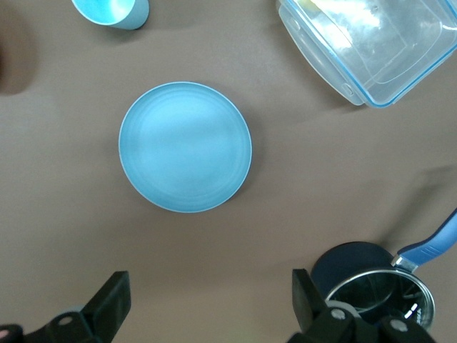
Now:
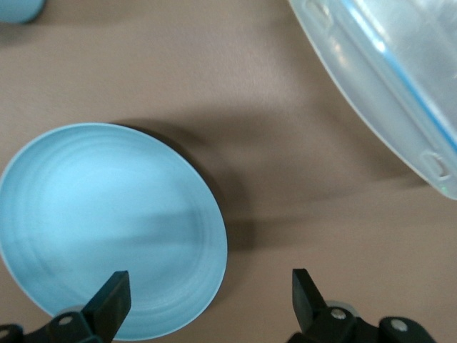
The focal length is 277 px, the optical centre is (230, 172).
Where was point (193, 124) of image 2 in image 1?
[229, 83]
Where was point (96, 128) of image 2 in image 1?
[176, 87]
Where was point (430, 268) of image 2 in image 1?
[361, 158]
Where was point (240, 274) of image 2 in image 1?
[257, 171]
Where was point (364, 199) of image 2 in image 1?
[324, 120]
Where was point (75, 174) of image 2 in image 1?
[161, 116]
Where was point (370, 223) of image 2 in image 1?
[328, 134]
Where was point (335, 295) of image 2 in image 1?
[312, 179]
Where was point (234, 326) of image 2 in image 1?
[255, 205]
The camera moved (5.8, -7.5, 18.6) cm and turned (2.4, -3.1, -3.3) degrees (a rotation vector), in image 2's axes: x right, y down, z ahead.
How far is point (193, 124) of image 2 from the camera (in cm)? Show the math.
Match in image 1: (229, 83)
Lens distortion: small
With the camera's turn undone = (229, 83) rotated by (-2.4, 3.1, 3.3) degrees = (249, 96)
Disparity in x = 249 - 193 = 56 px
Pixels from centre = 249 - 230 = 19 px
Depth = (focal length · move right - pixels from centre · move ahead) / disparity = (277 · 5.8 - 19 · 18.6) / 56 = (1606.6 - 353.4) / 56 = 1253.2 / 56 = 22.4 cm
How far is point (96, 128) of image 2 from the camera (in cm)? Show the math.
Match in image 1: (176, 87)
Lens distortion: small
With the camera's turn undone = (176, 87) rotated by (-2.4, 3.1, 3.3) degrees = (196, 98)
Disparity in x = 196 - 96 = 100 px
Pixels from centre = 196 - 230 = -34 px
Depth = (focal length · move right - pixels from centre · move ahead) / disparity = (277 · 5.8 - (-34) · 18.6) / 100 = (1606.6 - (-632.4)) / 100 = 2239 / 100 = 22.4 cm
